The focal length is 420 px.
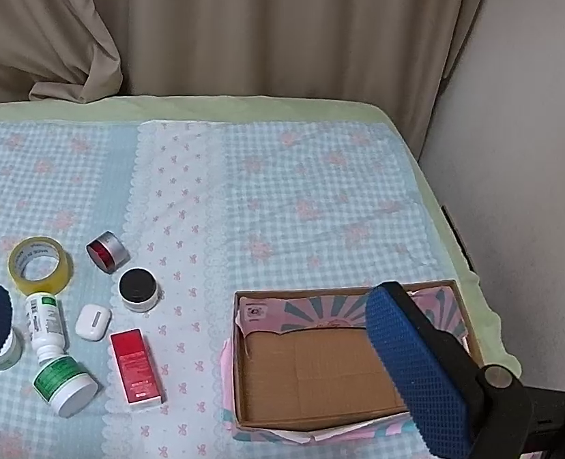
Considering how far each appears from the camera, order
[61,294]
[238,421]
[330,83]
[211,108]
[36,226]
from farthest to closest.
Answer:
[330,83] > [211,108] > [36,226] > [61,294] > [238,421]

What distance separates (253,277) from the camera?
2.030 ft

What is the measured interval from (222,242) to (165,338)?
182 millimetres

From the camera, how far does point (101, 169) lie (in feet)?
2.332

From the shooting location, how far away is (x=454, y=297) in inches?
20.92

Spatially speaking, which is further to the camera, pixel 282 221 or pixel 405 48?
pixel 405 48

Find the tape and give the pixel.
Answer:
[41,264]

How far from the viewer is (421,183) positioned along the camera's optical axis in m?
0.804

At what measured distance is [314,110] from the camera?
923mm

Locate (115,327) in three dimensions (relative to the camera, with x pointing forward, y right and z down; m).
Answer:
(0.533, -0.221, 0.141)

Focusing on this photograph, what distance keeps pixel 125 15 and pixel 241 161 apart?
1.433 feet

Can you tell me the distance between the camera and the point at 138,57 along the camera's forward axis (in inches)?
33.40

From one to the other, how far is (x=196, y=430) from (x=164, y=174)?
0.449 metres

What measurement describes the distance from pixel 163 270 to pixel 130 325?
0.334ft

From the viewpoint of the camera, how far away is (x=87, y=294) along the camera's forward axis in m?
0.555

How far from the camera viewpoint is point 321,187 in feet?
2.463

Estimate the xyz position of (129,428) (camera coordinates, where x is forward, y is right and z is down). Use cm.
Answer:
(45.0, -17.1, 25.2)

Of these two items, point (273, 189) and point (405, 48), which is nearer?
point (273, 189)
